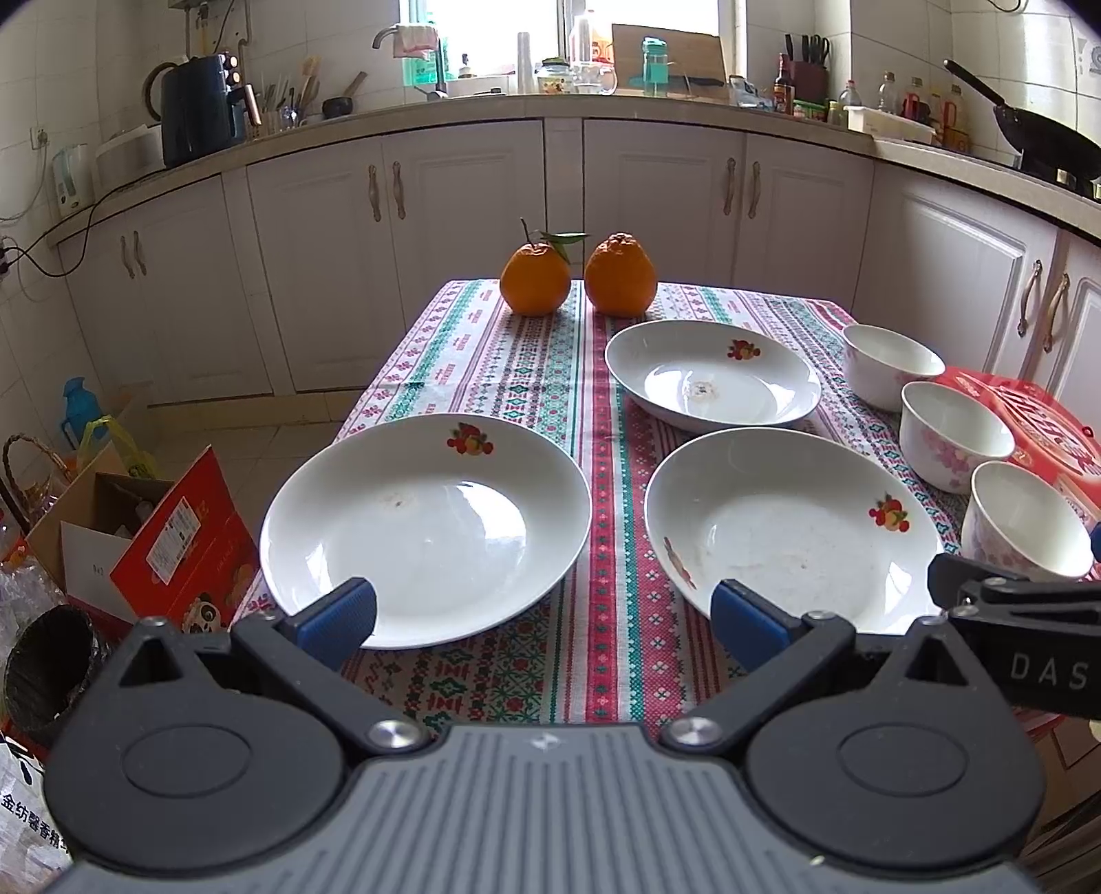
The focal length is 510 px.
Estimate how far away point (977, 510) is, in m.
0.220
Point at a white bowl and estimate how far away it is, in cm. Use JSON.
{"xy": [460, 541], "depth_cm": 28.5}
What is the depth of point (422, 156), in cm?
99.4
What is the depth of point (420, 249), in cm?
113.6
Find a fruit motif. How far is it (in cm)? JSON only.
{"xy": [468, 439], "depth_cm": 33.4}
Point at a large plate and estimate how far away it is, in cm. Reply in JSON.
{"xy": [701, 377], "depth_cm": 43.4}
